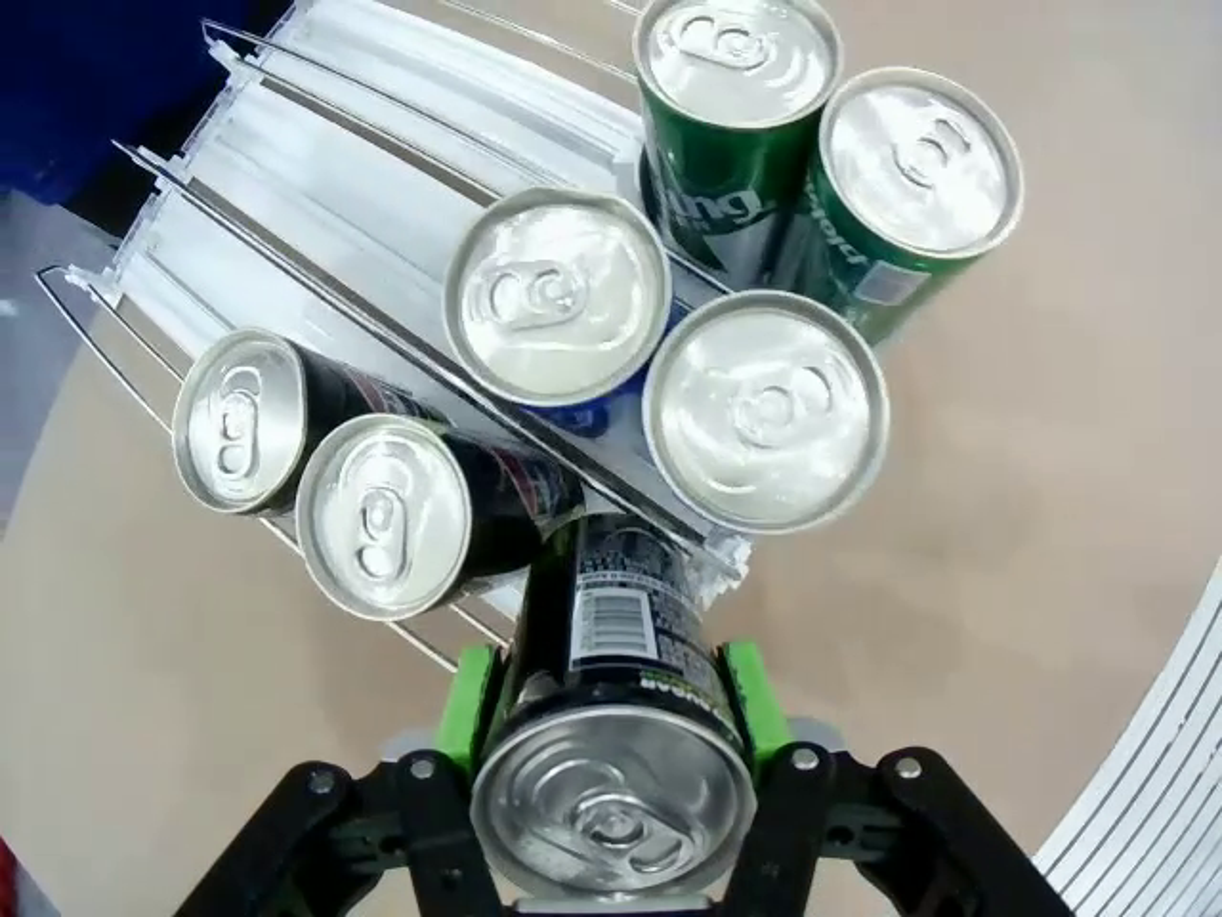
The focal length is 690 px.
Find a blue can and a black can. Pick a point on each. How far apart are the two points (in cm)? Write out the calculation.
Blue can: pixel (558, 281), depth ≈ 14.9 cm
Black can: pixel (260, 400), depth ≈ 16.6 cm
Difference in the image plane ≈ 8.5 cm
Depth difference = 16.6 - 14.9 = 1.7 cm
Straight-line distance = √(difference in the image plane² + depth difference²) = √(8.5² + 1.7²) = 8.7 cm
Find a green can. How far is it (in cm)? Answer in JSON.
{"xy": [739, 75], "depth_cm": 14.7}
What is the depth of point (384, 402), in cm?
20.7
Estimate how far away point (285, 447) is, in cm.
16.5
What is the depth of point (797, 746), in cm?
10.8
